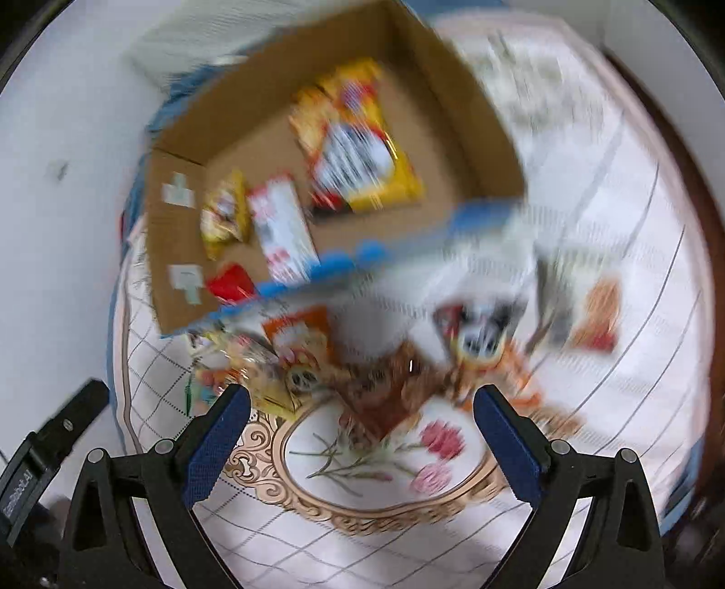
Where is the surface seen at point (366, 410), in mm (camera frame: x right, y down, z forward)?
(4, 114, 261)

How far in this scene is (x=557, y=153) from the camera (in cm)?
18.2

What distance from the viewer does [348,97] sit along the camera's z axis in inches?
8.94

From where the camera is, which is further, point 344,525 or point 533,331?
point 344,525

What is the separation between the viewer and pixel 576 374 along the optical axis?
0.579ft

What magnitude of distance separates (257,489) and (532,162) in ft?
1.499

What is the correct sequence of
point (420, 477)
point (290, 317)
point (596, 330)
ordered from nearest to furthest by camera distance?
1. point (596, 330)
2. point (420, 477)
3. point (290, 317)

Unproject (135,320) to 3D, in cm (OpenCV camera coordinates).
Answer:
(-38.1, 3.8, 35.8)

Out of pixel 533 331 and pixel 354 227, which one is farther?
pixel 354 227

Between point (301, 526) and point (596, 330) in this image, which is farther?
point (301, 526)

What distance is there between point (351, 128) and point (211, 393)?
0.339m

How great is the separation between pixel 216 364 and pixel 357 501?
23.7 cm

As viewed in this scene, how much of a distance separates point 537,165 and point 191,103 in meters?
0.364

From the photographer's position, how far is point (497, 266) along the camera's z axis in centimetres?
21.6

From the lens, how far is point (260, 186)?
0.970 ft

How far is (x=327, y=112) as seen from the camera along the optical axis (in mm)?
234

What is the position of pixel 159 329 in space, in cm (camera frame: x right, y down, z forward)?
(-20.3, 3.3, 22.7)

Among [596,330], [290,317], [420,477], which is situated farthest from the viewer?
[290,317]

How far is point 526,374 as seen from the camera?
199 mm

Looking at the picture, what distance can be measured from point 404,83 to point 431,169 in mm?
114

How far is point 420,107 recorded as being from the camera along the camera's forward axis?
0.234m

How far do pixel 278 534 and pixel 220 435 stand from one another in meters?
0.320

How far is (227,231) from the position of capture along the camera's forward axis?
28.0 centimetres
